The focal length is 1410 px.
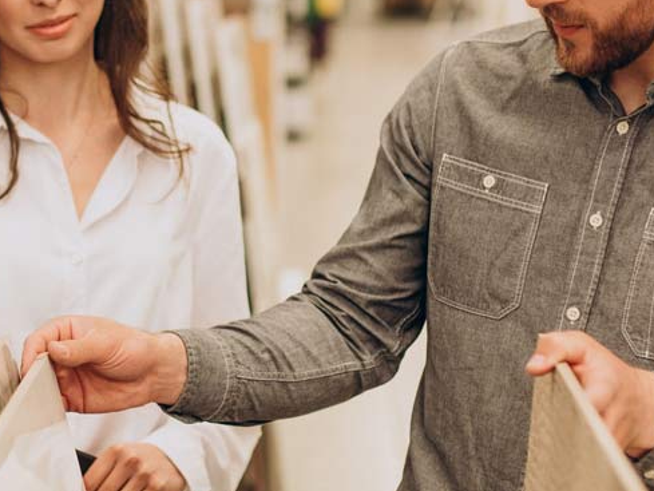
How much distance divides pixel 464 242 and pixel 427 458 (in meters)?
0.26

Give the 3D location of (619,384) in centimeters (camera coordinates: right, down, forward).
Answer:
(25, 12, 128)

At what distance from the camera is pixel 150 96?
2.11 meters

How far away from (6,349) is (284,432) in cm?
298

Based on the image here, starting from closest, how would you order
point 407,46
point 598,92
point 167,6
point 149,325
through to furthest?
point 598,92 → point 149,325 → point 167,6 → point 407,46

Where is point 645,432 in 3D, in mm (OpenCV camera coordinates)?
(286, 170, 1328)

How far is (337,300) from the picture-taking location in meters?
1.74

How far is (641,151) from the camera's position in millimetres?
1572

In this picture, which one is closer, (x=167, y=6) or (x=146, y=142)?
(x=146, y=142)

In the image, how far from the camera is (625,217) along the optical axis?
1.57m

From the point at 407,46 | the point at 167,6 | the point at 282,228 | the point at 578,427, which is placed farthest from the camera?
the point at 407,46

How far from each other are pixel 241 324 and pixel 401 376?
162 inches

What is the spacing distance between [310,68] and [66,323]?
42.2 feet

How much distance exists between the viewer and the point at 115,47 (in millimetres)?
2086

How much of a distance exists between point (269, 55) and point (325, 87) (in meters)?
8.40

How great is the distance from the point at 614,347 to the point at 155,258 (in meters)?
0.69

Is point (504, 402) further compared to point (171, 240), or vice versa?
point (171, 240)

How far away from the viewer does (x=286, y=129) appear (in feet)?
39.1

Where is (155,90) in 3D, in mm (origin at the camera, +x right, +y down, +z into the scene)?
(-260, -237, 2137)

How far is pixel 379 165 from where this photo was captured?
1.77 m

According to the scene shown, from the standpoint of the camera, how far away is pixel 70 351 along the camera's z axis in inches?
57.3

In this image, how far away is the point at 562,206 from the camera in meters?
1.60
